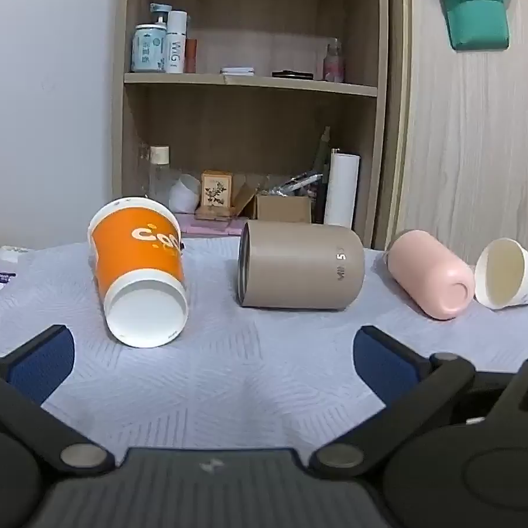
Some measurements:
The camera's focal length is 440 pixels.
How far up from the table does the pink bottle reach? Its top is 0.05 m up.
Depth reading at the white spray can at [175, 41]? Roughly 0.77 m.
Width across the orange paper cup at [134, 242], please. 0.07 m or so.
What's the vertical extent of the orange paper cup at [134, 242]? I'd say 0.07 m.
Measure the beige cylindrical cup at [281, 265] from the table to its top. It stands 0.07 m high.
